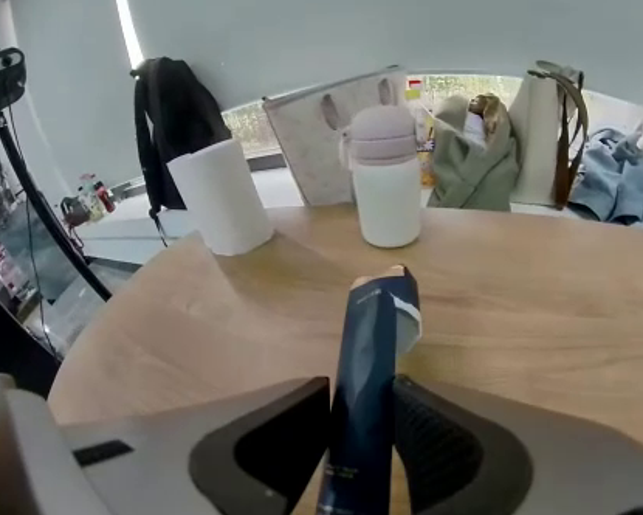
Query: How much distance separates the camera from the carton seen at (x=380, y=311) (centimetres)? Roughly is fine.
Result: 11
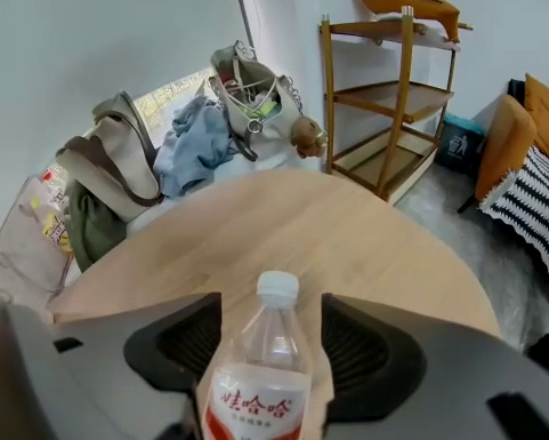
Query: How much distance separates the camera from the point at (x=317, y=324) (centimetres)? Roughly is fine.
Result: 14
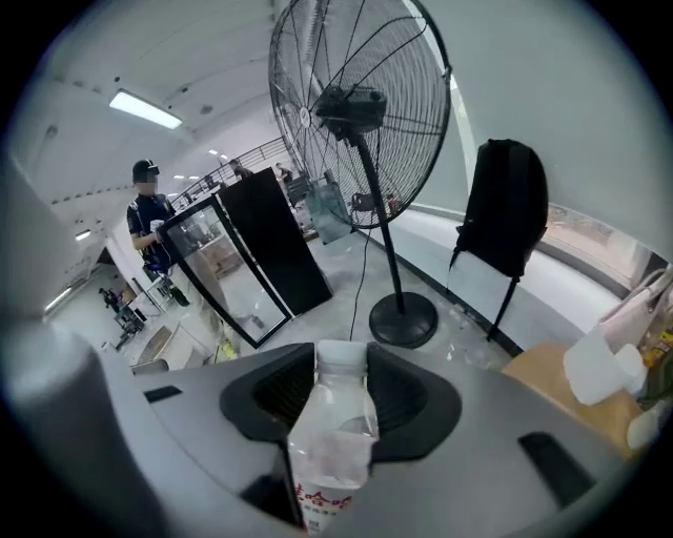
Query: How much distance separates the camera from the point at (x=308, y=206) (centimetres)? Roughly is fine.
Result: 205
